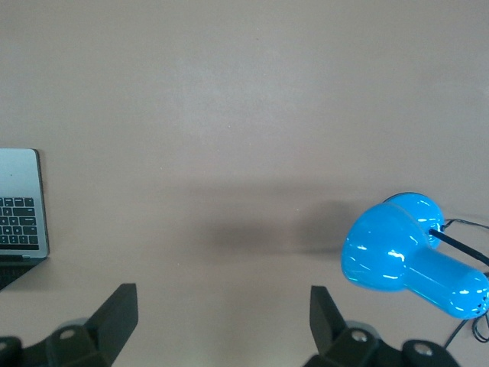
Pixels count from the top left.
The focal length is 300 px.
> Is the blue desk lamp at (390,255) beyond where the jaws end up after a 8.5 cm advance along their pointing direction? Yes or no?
yes
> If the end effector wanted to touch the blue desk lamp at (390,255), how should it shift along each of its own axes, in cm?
The TCP reaches the blue desk lamp at (390,255) after a tool-frame translation of 17.7 cm right, 4.1 cm down and 16.7 cm forward.
